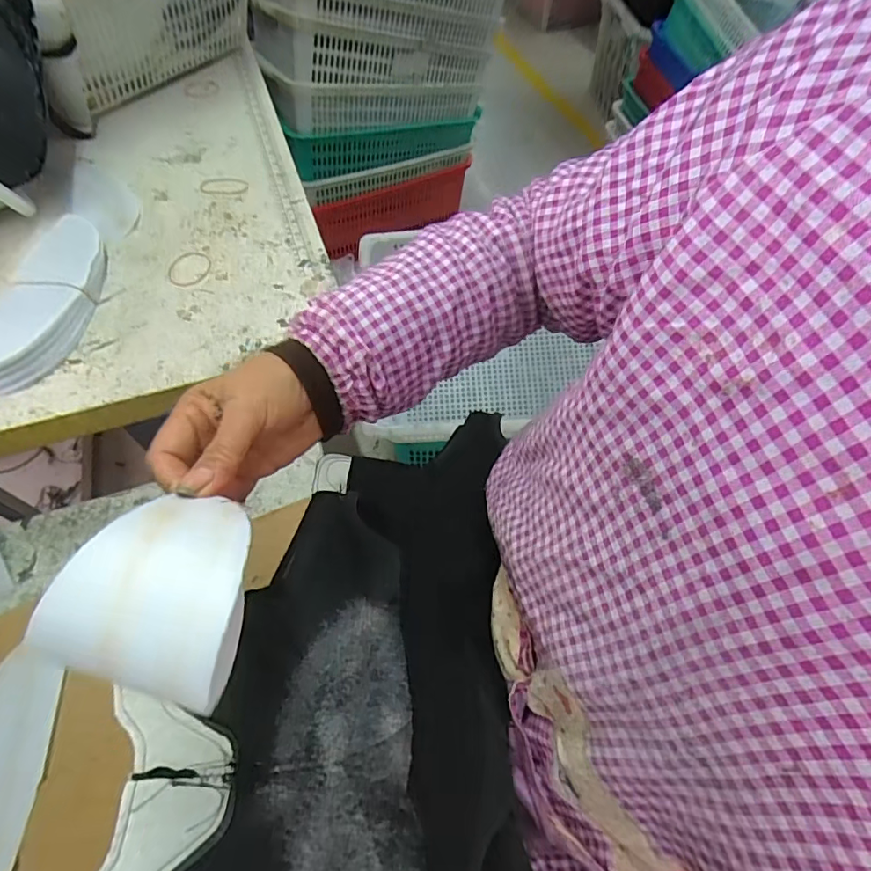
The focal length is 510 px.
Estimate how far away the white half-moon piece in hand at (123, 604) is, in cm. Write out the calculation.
Edges: (218, 496), (146, 694)
Physical size ≈ 9.3 cm
Apparent size = √((218 - 146)² + (694 - 496)²) = 211 px
Distance from the camera = focal length × physical size / apparent size = 510 × 9.3 / 211 = 22.5 cm
